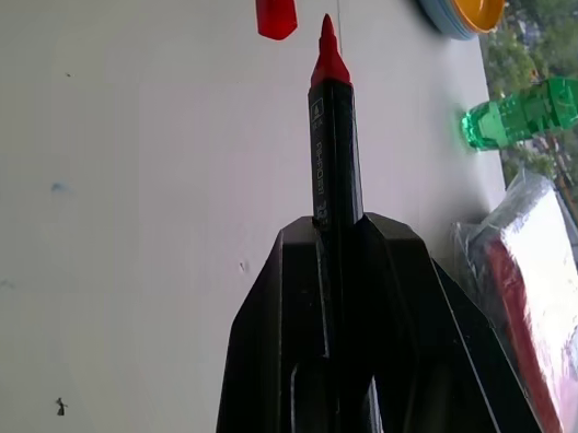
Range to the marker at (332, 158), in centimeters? 9.2 cm, roughly.
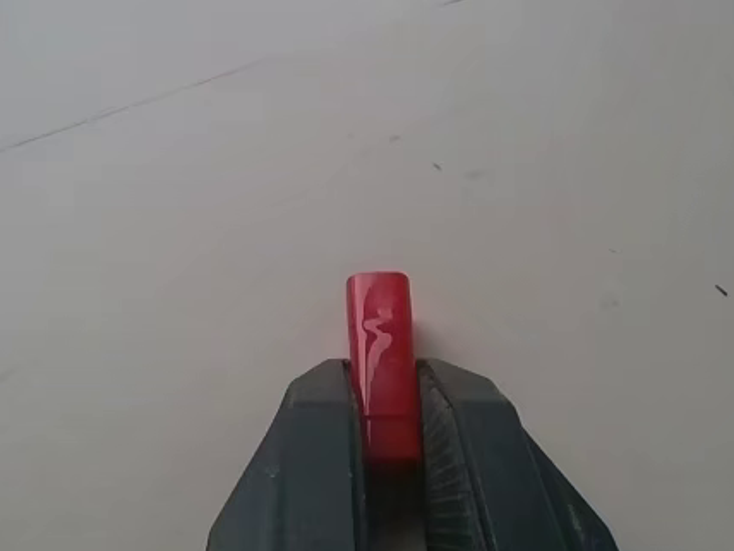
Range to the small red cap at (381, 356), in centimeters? 9.7 cm, roughly.
